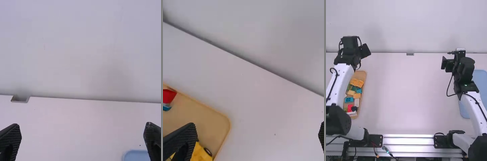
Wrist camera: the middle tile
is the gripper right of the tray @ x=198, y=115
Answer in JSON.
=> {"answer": true}
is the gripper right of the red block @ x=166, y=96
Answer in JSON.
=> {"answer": true}
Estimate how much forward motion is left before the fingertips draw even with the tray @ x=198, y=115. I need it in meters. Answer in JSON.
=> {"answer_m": 0.211}
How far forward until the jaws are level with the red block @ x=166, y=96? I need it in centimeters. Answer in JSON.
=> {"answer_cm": 22.2}
